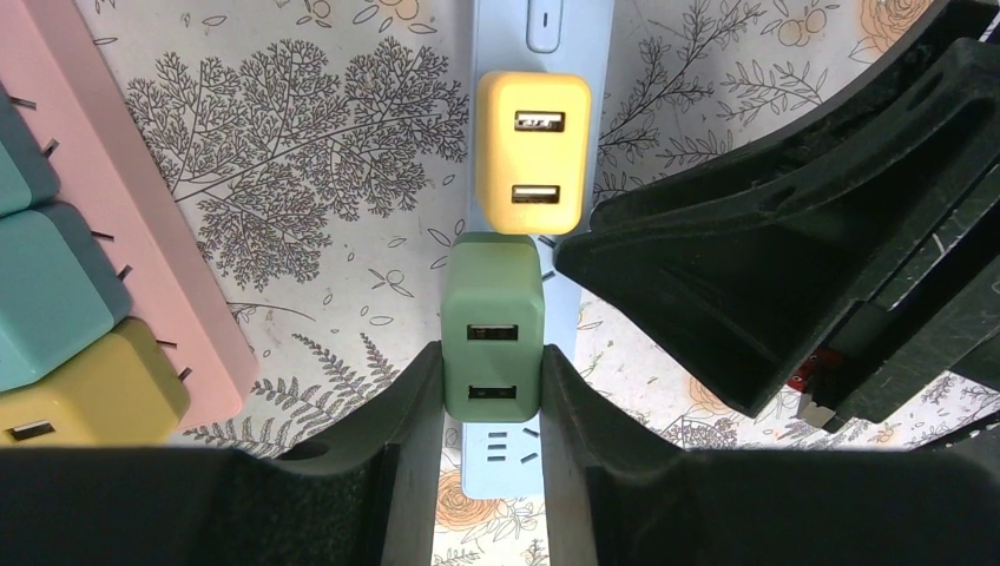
Sweeping across the picture rightward, which of the green plug near x=494, y=300 or the pink power strip gets touched first?
The pink power strip.
Starting from the middle of the photo, should the arm slide right or left to touch the pink power strip?
Left.
